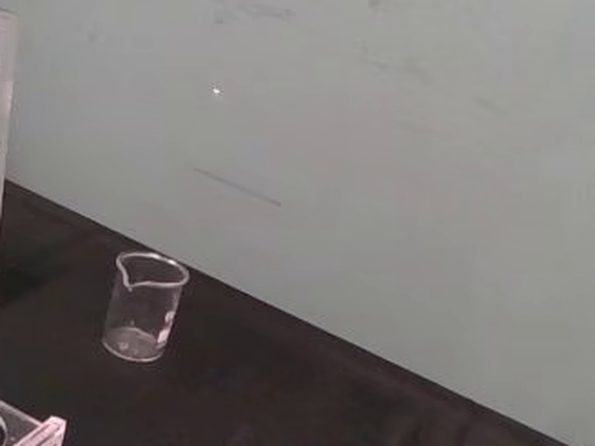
| the spot at pixel (71, 318) range from camera | 402 millimeters |
| range to the spot at pixel (557, 133) | 675 millimeters |
| camera depth of the spot at pixel (552, 200) | 690 millimeters |
| the spot at pixel (251, 118) depth estimate | 768 millimeters |
| estimated depth of the spot at pixel (387, 314) | 772 millimeters |
| Euclidean distance the spot at pixel (229, 62) to the spot at pixel (71, 318) | 425 millimeters |
